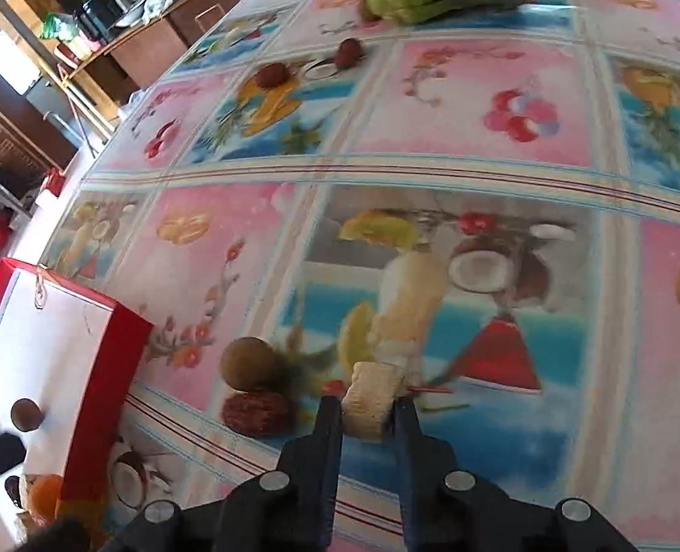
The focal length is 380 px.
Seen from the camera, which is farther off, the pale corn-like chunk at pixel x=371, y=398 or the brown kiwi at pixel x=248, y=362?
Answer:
Between the pale corn-like chunk at pixel x=371, y=398 and the brown kiwi at pixel x=248, y=362, the one lying at greater depth is the brown kiwi.
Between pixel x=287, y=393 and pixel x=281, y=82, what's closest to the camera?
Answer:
Measured from the camera, the closer of pixel x=287, y=393 and pixel x=281, y=82 is pixel x=287, y=393.
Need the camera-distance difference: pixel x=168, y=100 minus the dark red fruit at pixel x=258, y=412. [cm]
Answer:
In this image, pixel x=168, y=100 is behind the dark red fruit at pixel x=258, y=412 by roughly 20.6 centimeters.
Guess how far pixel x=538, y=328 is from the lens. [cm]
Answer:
Measured from the camera, pixel x=538, y=328 is 12.2 centimeters away.
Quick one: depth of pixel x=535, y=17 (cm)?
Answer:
The z-distance from the camera to pixel x=535, y=17 is 21.7 centimeters.
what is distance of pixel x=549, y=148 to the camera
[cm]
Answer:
Pixel x=549, y=148 has a depth from the camera of 15.5 centimeters.
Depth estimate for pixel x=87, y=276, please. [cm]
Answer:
The camera sees pixel x=87, y=276 at a depth of 25.0 centimeters.
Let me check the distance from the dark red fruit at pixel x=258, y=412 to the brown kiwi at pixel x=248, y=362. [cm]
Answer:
From the dark red fruit at pixel x=258, y=412 to the brown kiwi at pixel x=248, y=362 it is 1.9 centimeters.
